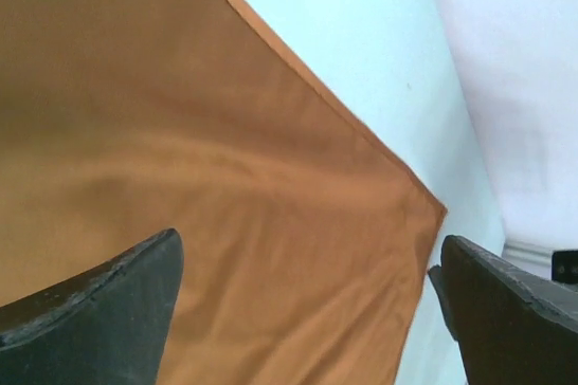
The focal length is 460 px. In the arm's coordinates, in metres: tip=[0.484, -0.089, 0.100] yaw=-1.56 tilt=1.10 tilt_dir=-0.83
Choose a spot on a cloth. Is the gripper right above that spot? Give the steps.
Cloth: at (179, 201)
Spot straight below the gripper: (146, 207)
Error right in the image ≈ 0.017 m
Error up in the image ≈ -0.001 m
Image right, in the arm's axes = (cos(yaw), sin(yaw)) = (cos(-1.56), sin(-1.56)) = (0.011, -1.000)
Image up, in the arm's axes = (-sin(yaw), cos(yaw)) = (1.000, 0.011)
Move = error right * image right + error up * image up = 0.017 * (0.011, -1.000) + (-0.001) * (1.000, 0.011) = (-0.001, -0.017) m
Target = tip + move = (0.484, -0.089) + (-0.001, -0.017) = (0.483, -0.106) m
Length of the move = sqrt((-0.001)^2 + (-0.017)^2) = 0.017 m
Lined up (within 0.02 m)? 0.017 < 0.02, so yes
